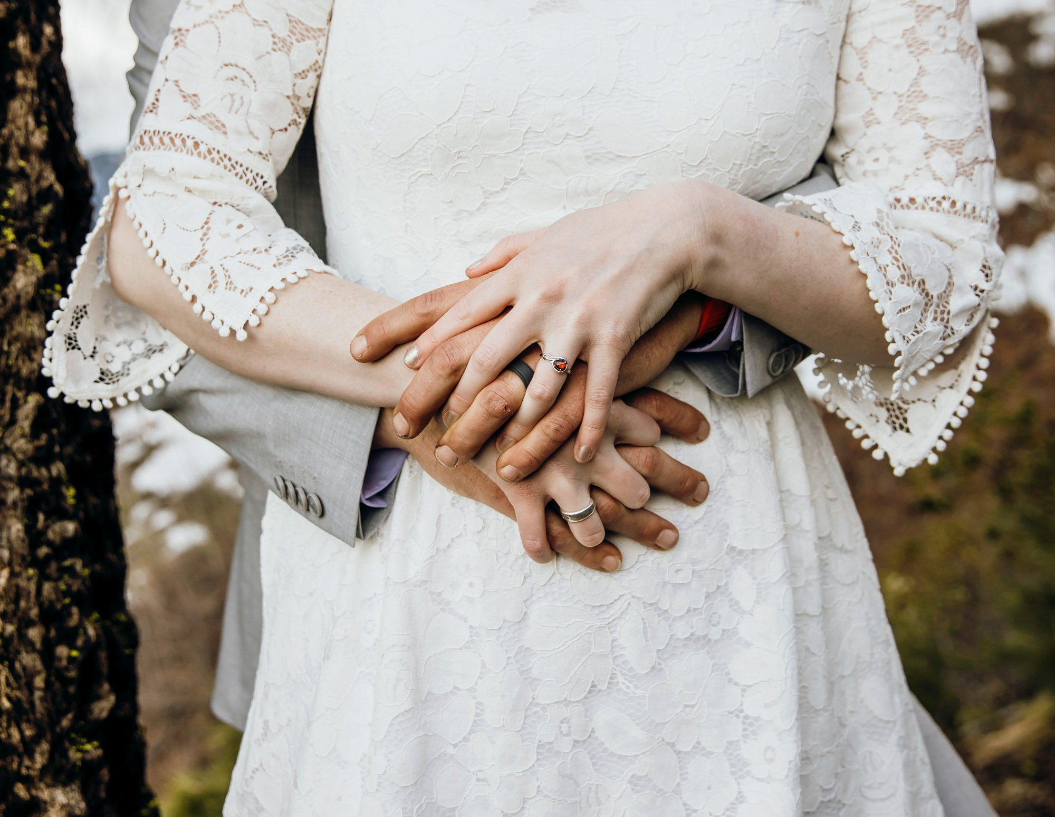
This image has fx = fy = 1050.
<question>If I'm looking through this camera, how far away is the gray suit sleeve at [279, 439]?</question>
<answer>26.4 in or so.</answer>
